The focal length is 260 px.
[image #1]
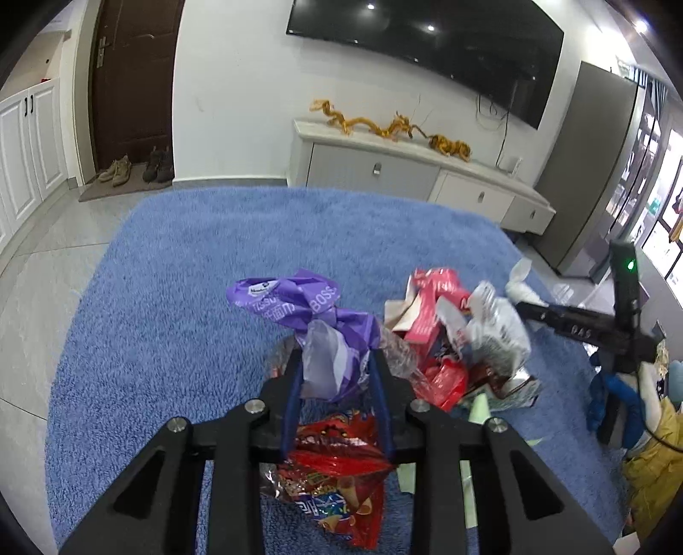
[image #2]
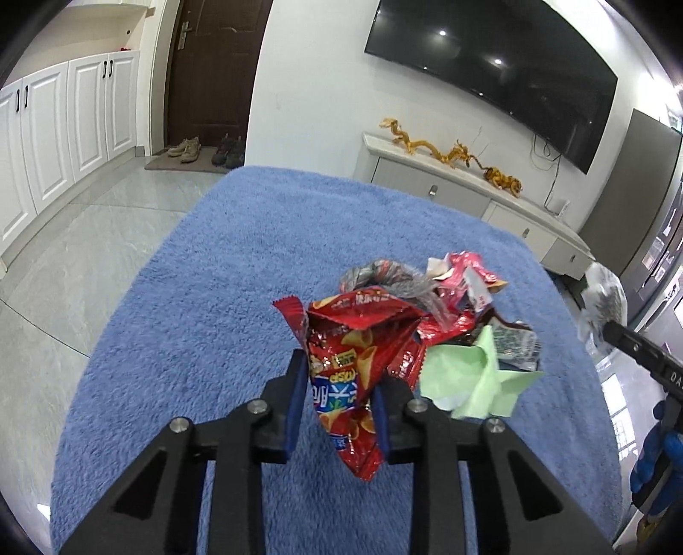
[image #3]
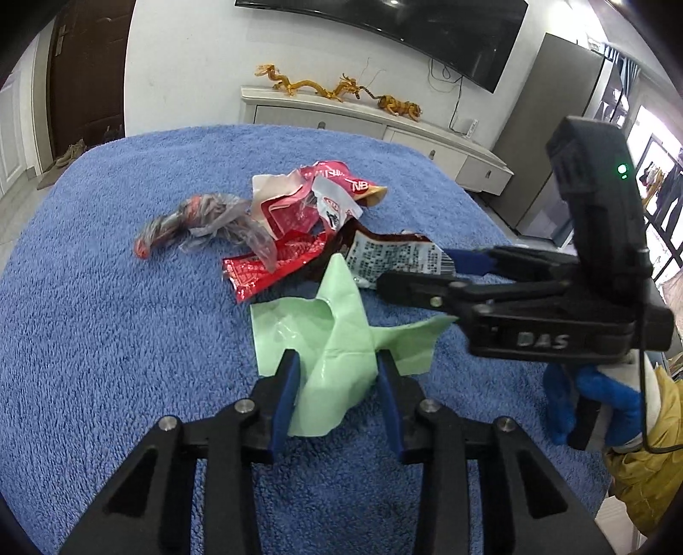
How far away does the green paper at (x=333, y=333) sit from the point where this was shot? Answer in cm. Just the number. 11.1
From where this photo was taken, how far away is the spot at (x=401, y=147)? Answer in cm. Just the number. 41.8
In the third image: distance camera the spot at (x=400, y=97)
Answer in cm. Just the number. 117.6
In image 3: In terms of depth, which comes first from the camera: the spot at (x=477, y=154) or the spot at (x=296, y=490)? spot at (x=296, y=490)
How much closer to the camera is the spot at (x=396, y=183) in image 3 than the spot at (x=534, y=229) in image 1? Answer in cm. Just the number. 124.1
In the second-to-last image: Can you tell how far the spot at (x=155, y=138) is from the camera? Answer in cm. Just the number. 138.9
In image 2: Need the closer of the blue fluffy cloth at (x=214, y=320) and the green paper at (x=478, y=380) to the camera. green paper
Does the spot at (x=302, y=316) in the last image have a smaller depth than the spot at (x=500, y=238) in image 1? yep
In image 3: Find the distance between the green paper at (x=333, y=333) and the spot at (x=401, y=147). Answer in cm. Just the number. 42.7
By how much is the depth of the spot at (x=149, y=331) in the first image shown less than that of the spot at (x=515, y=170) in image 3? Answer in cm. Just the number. 137.7
